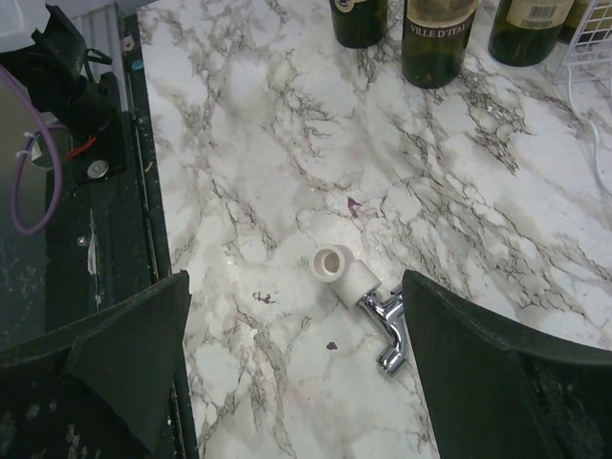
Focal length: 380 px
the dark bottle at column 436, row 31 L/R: right
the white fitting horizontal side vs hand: right
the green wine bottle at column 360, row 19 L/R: right
